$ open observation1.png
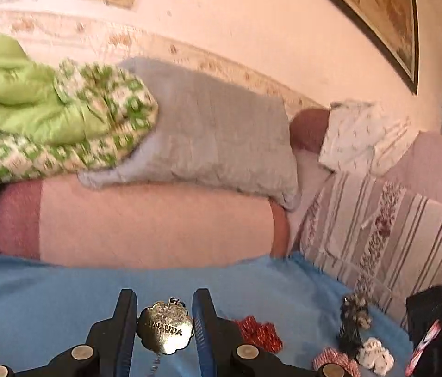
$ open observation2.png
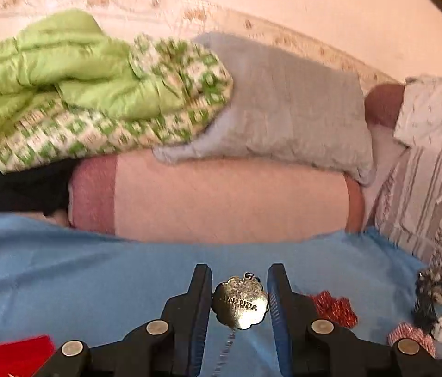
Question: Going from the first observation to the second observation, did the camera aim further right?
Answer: no

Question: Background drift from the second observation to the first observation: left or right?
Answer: left

